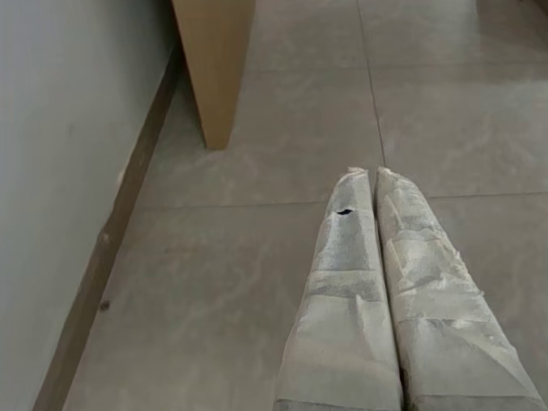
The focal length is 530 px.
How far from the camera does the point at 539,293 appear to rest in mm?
975

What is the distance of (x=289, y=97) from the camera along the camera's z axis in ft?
5.17

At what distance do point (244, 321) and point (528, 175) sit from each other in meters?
0.76

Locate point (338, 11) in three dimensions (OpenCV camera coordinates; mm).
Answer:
(248, -735, 2006)

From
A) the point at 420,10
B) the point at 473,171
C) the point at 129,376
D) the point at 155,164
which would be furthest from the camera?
the point at 420,10

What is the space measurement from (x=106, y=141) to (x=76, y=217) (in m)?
0.22

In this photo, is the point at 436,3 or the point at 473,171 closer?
the point at 473,171

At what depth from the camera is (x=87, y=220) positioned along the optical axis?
1064 millimetres

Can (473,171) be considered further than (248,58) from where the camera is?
No

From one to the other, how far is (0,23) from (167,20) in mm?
902

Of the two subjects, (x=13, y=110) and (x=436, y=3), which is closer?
(x=13, y=110)

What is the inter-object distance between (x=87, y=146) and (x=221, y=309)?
1.353ft

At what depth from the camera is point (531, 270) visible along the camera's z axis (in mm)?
1017

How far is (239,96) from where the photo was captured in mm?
1601

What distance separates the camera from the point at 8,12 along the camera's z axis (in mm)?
827

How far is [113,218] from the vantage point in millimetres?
1165

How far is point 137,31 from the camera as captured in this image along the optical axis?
1388 millimetres

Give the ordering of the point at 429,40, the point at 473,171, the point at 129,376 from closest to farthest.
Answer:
the point at 129,376
the point at 473,171
the point at 429,40

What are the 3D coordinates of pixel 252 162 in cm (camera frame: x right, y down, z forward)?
(-5.1, -10.8, 136.1)

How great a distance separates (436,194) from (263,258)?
42.4 cm

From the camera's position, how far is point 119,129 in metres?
1.25

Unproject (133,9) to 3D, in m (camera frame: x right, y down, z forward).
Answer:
(-0.347, -0.489, 1.367)

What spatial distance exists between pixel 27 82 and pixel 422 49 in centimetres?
127.7
